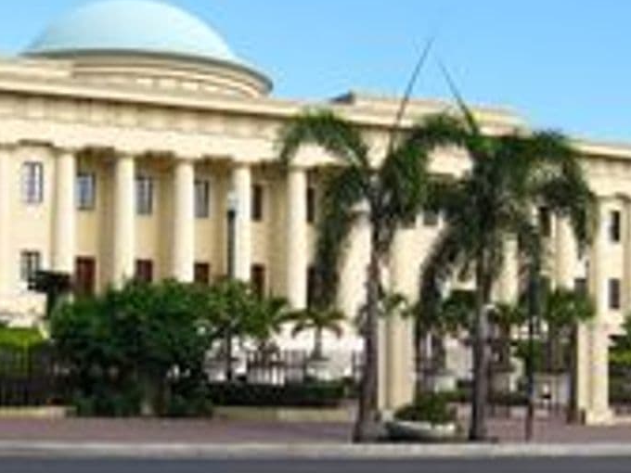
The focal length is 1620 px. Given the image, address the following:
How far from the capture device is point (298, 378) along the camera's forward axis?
121 feet

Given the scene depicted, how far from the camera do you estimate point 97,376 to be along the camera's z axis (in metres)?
33.8

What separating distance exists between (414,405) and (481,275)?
288 centimetres

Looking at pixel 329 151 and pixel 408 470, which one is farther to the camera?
pixel 329 151

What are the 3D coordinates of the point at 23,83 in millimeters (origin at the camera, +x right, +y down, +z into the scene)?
(-13985, -7311, 77925)

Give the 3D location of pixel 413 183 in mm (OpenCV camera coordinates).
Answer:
(1780, -969, 29543)

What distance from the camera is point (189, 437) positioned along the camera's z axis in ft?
90.2

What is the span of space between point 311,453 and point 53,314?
11.4 meters

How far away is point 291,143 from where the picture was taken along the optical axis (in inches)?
1170

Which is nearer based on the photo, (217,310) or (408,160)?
(408,160)

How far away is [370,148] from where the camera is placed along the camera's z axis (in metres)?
31.3

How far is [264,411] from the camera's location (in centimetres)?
3466

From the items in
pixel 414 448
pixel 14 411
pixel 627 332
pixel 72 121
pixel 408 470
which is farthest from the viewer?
pixel 72 121

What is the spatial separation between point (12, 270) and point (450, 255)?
51.6 meters

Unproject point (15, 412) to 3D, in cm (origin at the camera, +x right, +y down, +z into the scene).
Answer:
(-599, 351, 3227)

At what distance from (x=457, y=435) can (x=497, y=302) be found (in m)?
31.0

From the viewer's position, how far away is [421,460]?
83.1ft

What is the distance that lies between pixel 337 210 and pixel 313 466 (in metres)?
8.50

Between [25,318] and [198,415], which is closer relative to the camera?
[198,415]

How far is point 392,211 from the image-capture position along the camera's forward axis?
2992 cm

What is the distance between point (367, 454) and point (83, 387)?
31.3 feet

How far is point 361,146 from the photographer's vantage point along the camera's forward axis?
29636 mm

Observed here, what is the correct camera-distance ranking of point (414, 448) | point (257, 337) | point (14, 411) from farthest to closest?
point (257, 337)
point (14, 411)
point (414, 448)
